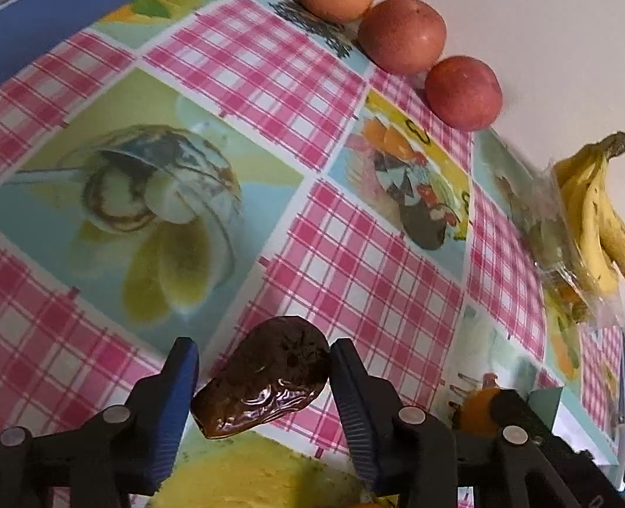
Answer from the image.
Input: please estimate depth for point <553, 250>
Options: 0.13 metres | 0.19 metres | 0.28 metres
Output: 0.28 metres
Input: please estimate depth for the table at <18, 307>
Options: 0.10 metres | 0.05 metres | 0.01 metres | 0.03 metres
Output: 0.10 metres
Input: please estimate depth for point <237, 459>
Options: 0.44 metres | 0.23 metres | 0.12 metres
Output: 0.12 metres
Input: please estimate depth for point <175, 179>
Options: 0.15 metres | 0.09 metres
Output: 0.15 metres
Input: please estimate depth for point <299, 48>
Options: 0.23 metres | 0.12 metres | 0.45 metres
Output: 0.23 metres
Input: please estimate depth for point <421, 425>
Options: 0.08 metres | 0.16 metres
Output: 0.08 metres
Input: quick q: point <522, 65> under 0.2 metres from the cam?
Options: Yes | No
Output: No
